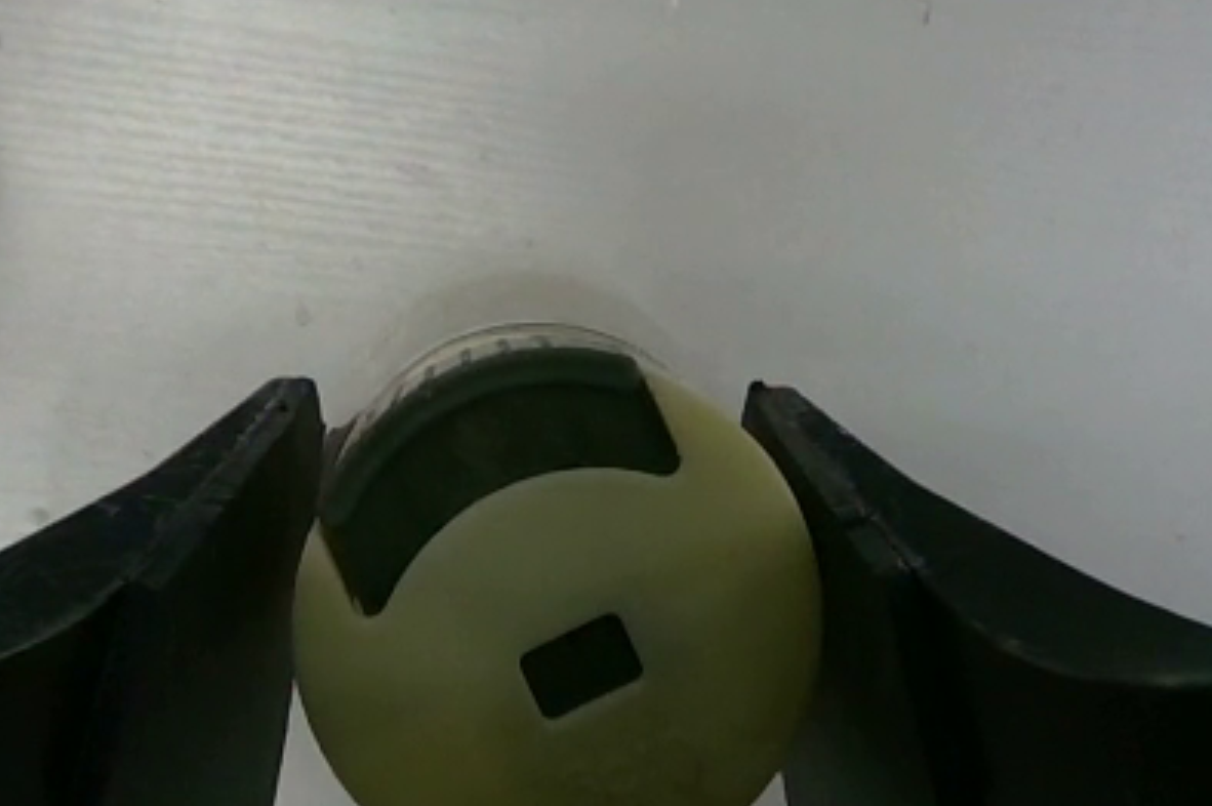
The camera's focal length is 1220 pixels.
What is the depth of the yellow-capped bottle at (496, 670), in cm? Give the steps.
Real span ≈ 4.5 cm
Endpoints: (362, 805), (738, 428)
Apparent span = √((738 - 362)² + (805 - 428)²) = 532 px
Depth = focal length × real span / apparent span = 1220 × 4.5 / 532 = 10.3 cm
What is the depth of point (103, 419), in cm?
22.4
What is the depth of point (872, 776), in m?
0.089
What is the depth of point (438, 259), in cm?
23.3
